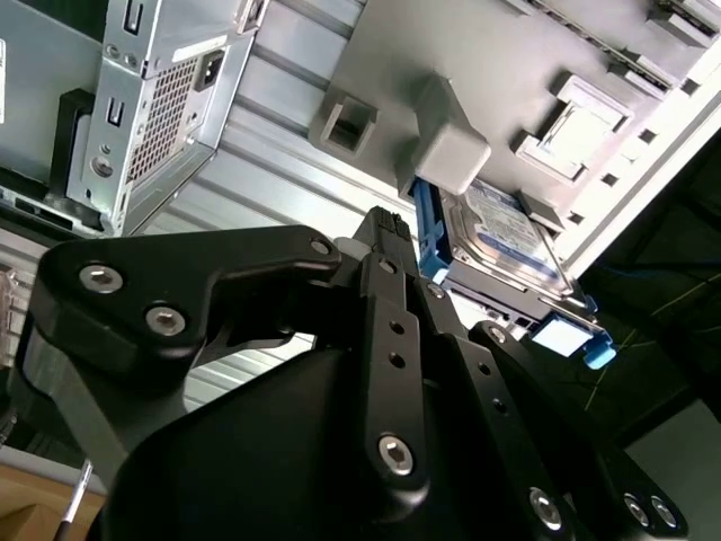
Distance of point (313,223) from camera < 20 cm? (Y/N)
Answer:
N
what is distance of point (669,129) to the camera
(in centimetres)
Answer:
about 33.5 cm
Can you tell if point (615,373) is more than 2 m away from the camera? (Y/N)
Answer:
N
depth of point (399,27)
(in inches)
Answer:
about 12.0 in
